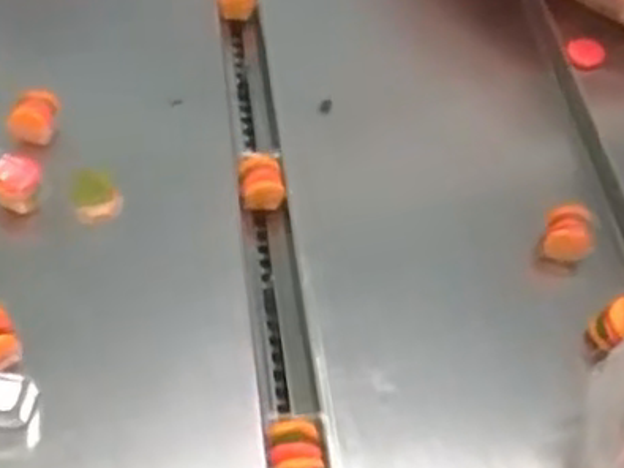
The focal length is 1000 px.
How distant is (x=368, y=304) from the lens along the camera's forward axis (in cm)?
117.9

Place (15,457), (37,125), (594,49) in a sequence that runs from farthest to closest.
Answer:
1. (594,49)
2. (37,125)
3. (15,457)

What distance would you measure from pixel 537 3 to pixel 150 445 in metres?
0.48

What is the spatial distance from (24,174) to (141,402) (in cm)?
16.4

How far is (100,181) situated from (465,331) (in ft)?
2.02

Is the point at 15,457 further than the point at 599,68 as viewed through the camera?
No

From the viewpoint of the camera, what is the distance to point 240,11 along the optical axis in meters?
0.79

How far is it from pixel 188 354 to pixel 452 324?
593 mm

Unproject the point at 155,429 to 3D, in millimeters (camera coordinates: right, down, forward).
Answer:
(-91, 114, 577)

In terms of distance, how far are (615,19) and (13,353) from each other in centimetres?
52.2

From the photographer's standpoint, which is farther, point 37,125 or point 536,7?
point 536,7

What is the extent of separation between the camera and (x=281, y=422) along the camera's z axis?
1.849 feet

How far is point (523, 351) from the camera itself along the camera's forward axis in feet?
3.58

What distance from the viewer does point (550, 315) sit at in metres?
1.09

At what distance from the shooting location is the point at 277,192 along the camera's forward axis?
26.87 inches

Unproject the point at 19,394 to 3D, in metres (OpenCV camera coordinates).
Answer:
(-0.162, 0.089, 0.541)

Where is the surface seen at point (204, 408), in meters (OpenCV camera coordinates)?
(-0.063, 0.102, 0.579)

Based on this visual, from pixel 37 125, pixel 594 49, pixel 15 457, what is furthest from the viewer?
pixel 594 49

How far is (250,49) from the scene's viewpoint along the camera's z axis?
79.3 cm

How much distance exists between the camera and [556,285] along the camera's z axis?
1.08 m

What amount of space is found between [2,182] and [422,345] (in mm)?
610

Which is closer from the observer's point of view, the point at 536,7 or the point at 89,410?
the point at 89,410

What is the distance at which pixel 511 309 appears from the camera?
3.706ft
